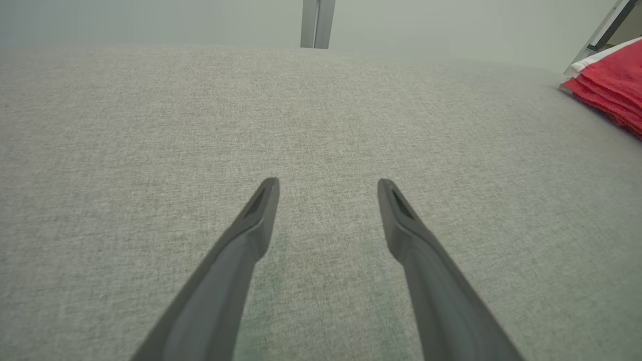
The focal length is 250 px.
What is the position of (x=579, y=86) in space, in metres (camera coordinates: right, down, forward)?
(0.386, -0.125, 0.349)

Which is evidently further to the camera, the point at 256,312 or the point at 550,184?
the point at 550,184

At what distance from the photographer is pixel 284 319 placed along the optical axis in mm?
104

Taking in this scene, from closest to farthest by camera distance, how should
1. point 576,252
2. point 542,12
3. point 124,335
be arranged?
point 124,335, point 576,252, point 542,12

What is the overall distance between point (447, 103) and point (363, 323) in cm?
23.5

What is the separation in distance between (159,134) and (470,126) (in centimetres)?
26.1

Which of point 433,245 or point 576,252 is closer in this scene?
point 433,245

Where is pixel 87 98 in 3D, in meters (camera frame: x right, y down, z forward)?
(-0.187, -0.057, 0.186)

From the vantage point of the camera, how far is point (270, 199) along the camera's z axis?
0.09 metres

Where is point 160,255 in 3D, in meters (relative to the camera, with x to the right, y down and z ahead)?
(-0.076, 0.041, 0.113)

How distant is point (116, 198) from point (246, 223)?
10.1 cm

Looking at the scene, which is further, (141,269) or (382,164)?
(382,164)

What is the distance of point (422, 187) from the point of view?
165 mm

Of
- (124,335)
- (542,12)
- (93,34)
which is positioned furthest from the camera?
(542,12)

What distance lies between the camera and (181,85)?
0.703 ft

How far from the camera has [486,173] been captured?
7.28 inches

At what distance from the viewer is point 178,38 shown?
1.822 ft

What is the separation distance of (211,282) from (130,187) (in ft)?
0.36

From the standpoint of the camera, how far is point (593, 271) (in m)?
0.14

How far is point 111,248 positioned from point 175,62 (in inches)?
8.15

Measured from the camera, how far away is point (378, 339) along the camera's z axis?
105 millimetres

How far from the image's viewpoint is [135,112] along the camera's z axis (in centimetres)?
18.0

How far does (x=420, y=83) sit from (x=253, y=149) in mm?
217
